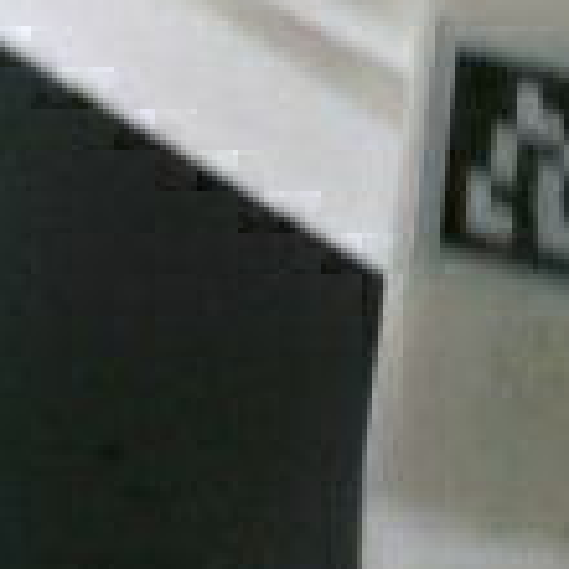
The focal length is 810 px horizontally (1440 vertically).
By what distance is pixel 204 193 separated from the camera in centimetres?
20.8

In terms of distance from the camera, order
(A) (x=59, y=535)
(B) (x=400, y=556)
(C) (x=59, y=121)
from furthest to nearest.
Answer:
(A) (x=59, y=535), (C) (x=59, y=121), (B) (x=400, y=556)

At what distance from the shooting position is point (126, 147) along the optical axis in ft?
0.68

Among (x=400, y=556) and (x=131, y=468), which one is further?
(x=131, y=468)

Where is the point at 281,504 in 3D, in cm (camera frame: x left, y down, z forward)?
(0.1, 3.9, 26.2)

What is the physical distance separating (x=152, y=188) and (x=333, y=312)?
1.93 inches

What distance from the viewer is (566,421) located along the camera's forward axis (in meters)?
0.08

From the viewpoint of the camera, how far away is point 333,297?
0.21 m

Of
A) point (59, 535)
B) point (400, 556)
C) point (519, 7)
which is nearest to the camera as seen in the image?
point (400, 556)

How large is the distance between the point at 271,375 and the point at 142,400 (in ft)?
0.14

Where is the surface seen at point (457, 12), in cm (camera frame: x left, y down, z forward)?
(-2.2, -2.0, 10.5)

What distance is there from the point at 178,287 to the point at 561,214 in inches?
5.84

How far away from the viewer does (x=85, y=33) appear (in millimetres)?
156

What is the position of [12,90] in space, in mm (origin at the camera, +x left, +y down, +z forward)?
(63, -26, 207)

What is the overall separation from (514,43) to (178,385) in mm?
159

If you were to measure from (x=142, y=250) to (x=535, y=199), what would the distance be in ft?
0.48

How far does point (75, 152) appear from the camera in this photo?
211mm

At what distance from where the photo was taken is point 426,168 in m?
0.09

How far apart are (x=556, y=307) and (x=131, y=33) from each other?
93 millimetres

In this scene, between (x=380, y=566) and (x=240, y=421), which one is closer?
(x=380, y=566)

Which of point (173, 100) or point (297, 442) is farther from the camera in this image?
point (297, 442)

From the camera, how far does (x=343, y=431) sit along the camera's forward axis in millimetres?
239

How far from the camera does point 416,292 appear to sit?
8.6cm
